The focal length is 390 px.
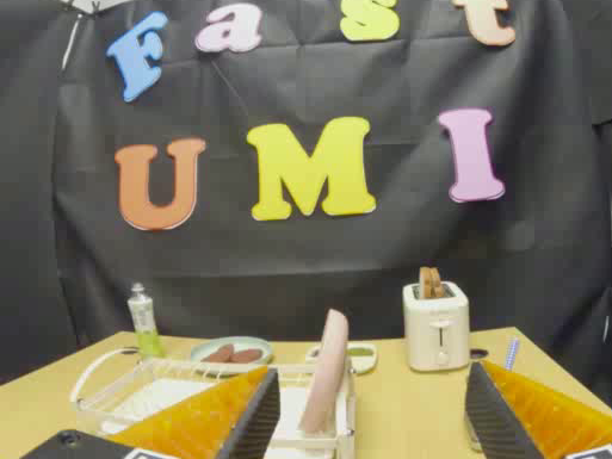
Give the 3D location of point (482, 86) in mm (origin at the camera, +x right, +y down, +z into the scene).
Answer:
(491, -476, 947)

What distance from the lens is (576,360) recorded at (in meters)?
0.887

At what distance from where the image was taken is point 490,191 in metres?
0.946

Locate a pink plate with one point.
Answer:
(325, 372)

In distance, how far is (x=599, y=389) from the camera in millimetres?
835

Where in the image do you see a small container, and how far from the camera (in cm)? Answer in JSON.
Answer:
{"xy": [508, 355], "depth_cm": 63.2}

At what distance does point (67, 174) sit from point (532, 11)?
1.653 m

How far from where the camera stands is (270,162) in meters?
1.049

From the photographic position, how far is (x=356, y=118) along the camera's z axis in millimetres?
1012

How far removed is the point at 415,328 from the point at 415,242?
36.3 centimetres

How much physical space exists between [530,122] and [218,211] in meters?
0.940

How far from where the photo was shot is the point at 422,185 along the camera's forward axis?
0.980 meters

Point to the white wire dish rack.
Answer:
[141,388]

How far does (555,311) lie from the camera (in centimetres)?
90.2

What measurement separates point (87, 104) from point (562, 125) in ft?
5.033

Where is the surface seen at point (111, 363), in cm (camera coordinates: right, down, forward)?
(-46.9, 35.1, 76.2)

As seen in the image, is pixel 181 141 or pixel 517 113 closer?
pixel 517 113

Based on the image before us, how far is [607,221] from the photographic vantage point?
86.2 centimetres

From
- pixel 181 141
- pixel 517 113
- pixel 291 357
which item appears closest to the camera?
pixel 291 357

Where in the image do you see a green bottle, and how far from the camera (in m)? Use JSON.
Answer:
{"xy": [146, 324], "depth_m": 0.818}

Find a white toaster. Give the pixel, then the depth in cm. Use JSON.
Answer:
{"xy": [436, 326], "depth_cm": 65.7}

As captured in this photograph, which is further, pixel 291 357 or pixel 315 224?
pixel 315 224
